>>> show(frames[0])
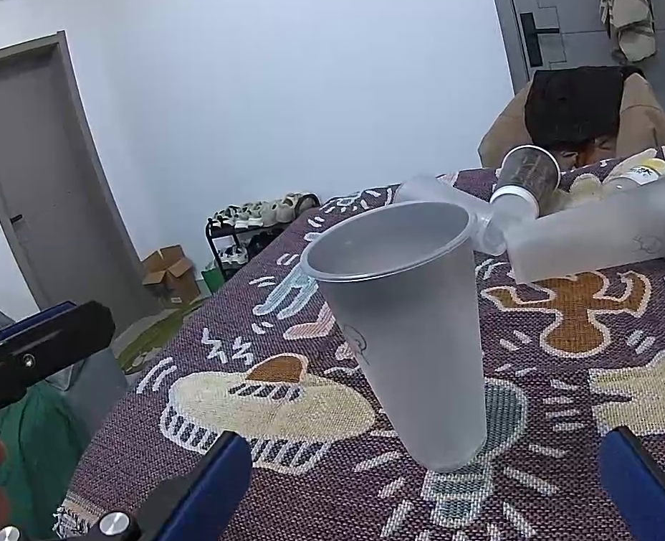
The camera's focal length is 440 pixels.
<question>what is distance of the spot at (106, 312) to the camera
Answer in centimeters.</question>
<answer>Approximately 15.5 cm.</answer>
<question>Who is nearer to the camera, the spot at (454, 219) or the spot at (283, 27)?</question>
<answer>That's the spot at (454, 219).</answer>
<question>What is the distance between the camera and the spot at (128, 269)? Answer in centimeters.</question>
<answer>287.1 cm from the camera.</answer>
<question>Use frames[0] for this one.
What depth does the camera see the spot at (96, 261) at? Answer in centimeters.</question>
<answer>The spot at (96, 261) sits about 263.7 cm away.</answer>
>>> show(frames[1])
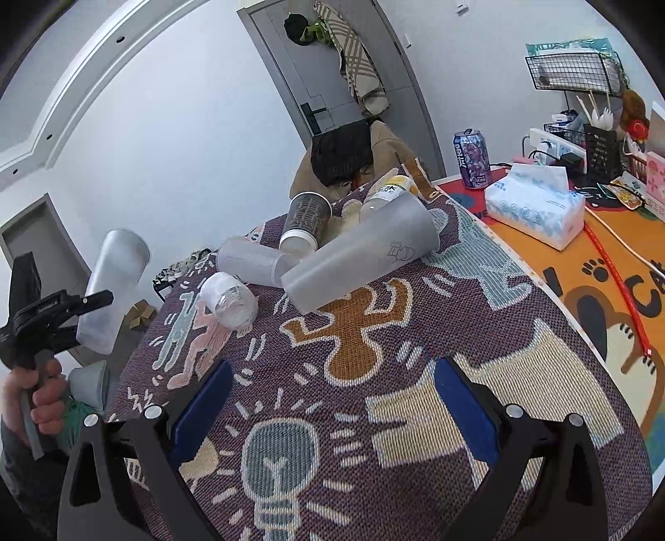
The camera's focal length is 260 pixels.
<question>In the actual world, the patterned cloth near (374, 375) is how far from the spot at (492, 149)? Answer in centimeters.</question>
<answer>That's roughly 127.6 cm.</answer>
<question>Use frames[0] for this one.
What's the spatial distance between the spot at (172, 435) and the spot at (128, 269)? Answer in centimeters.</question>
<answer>It's about 281.4 cm.</answer>
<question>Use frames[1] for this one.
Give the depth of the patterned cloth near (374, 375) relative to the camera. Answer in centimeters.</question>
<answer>It's about 21.9 cm away.</answer>
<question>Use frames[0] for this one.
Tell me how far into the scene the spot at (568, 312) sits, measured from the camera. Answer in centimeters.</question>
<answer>It's 34.5 cm away.</answer>
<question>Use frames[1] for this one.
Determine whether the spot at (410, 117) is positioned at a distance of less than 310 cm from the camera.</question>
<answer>Yes.</answer>
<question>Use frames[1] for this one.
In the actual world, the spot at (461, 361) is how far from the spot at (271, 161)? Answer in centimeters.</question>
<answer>176.3 cm or so.</answer>
